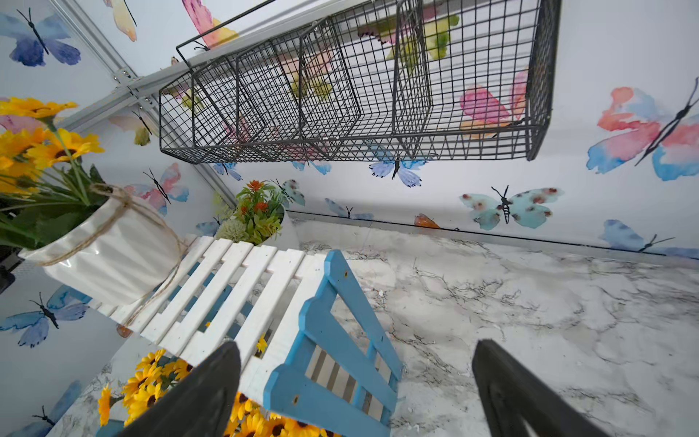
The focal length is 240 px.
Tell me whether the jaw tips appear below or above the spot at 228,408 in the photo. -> Above.
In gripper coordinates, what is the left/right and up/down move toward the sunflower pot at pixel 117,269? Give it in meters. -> 0.209 m left, then 0.047 m down.
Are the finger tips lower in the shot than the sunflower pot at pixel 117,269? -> Yes.
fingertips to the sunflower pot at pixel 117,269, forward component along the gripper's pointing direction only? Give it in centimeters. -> Roughly 11.0 cm.
